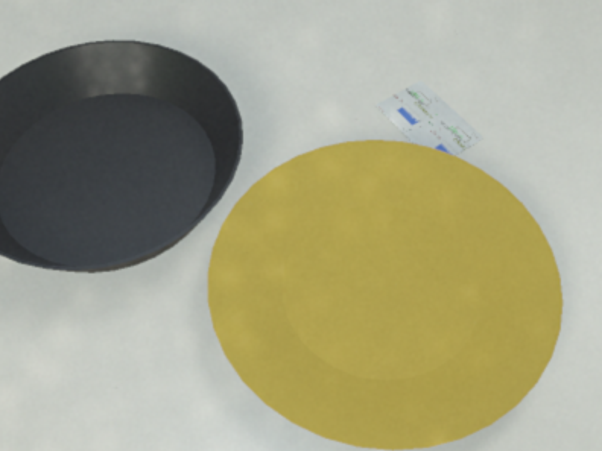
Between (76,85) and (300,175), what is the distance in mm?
229

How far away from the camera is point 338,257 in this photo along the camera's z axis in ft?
2.02

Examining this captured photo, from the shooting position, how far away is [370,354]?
570 millimetres

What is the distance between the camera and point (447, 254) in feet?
2.02

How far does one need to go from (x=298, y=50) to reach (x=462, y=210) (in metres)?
0.24

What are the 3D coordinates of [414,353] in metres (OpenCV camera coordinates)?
(0.082, 0.092, 0.570)

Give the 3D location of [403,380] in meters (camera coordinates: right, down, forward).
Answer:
(0.073, 0.110, 0.558)

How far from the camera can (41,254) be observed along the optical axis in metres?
0.62

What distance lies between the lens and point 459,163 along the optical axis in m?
0.64

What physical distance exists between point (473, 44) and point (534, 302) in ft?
0.95

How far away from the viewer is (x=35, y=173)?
66.5 centimetres

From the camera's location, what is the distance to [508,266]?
601mm

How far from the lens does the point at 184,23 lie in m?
0.77

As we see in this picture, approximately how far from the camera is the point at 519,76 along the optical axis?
2.384 ft

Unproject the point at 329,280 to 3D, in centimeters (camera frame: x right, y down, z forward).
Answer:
(2.2, 4.2, 60.4)

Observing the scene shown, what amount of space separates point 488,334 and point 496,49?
307 mm
